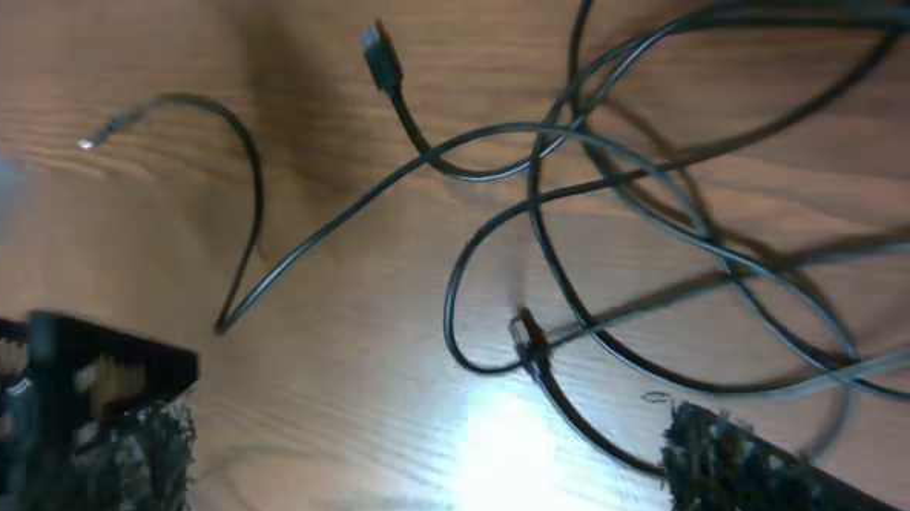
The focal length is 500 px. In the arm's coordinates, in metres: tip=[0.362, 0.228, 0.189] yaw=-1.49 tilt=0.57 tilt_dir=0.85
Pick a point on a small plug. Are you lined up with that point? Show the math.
Small plug: pixel (379, 51)
Going straight down, the gripper lands at: (560, 328)
Error right in the picture ≈ -0.108 m
Error up in the picture ≈ 0.163 m
Picture right, in the arm's axes = (cos(yaw), sin(yaw)) = (cos(-1.49), sin(-1.49)) = (0.081, -0.997)
Picture up, in the arm's axes = (-sin(yaw), cos(yaw)) = (0.997, 0.081)
Move = error right × picture right + error up × picture up = -0.108 × (0.081, -0.997) + 0.163 × (0.997, 0.081) = (0.154, 0.121) m
New position = tip + move = (0.362, 0.228) + (0.154, 0.121) = (0.516, 0.349) m
Distance to move = √(0.154² + 0.121²) = 0.196 m
Lined up (within 0.02 m)? 0.196 ≥ 0.02, so no
